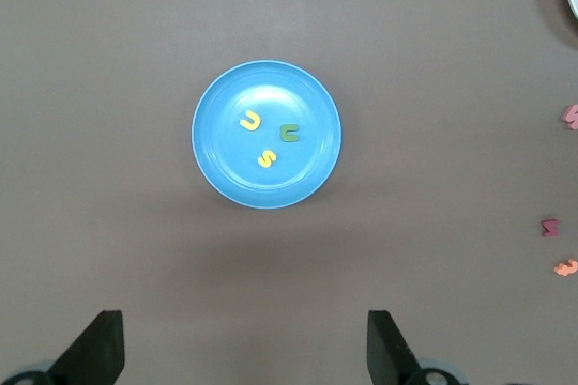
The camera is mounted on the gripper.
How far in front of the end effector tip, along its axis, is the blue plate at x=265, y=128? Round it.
Still 41 centimetres.
